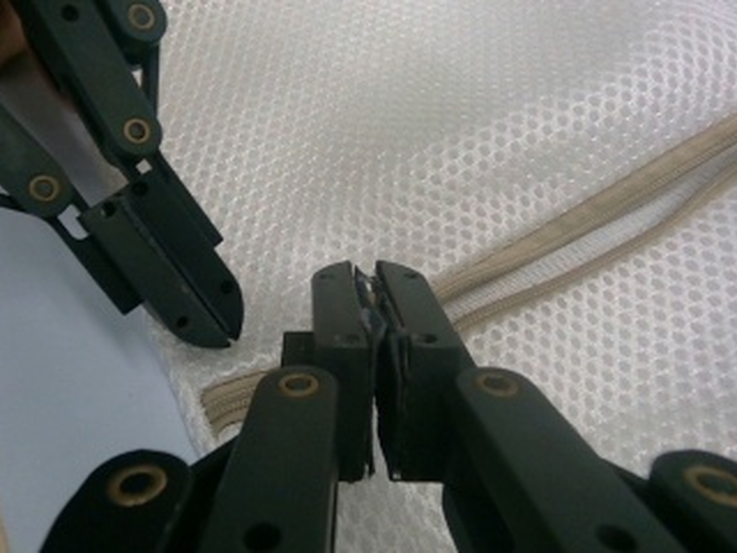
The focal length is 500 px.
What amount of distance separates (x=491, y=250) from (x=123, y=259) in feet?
0.28

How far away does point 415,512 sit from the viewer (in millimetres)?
90

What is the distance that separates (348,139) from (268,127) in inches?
0.93

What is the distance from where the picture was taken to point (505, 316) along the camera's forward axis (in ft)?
0.41

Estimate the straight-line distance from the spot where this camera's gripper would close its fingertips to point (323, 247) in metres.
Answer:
0.02

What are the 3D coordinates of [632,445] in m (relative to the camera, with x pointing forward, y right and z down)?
(0.097, 0.048, 0.031)

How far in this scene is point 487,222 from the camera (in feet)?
0.42

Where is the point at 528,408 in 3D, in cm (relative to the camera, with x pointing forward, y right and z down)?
(6.5, 2.0, 1.7)

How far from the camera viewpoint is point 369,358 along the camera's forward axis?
0.259 feet

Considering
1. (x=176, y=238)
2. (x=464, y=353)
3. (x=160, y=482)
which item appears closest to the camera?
(x=160, y=482)

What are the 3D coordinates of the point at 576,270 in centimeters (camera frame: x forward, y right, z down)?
(13.0, 5.1, -0.1)

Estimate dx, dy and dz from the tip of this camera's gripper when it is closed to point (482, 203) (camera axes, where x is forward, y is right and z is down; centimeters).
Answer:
(1.8, 3.1, -2.5)

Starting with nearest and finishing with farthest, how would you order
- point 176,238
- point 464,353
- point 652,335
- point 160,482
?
point 160,482, point 464,353, point 176,238, point 652,335

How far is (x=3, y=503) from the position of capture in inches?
4.12

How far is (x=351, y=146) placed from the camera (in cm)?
14.2

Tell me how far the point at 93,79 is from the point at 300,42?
81mm

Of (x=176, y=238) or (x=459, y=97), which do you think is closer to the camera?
(x=176, y=238)

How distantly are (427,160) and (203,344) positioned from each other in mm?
76

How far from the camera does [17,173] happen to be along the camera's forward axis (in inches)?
3.28

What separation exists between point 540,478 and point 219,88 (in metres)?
0.14

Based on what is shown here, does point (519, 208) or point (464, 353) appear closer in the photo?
point (464, 353)

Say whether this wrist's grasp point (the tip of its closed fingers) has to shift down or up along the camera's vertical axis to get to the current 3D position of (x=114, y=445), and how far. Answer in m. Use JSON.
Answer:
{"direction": "down", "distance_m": 0.033}

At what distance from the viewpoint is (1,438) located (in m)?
0.11

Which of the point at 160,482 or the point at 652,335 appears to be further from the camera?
the point at 652,335

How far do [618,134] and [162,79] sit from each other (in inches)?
5.14

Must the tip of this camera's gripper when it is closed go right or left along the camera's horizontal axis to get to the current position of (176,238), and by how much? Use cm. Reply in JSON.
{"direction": "left", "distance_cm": 3.7}

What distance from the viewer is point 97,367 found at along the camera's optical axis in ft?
0.39
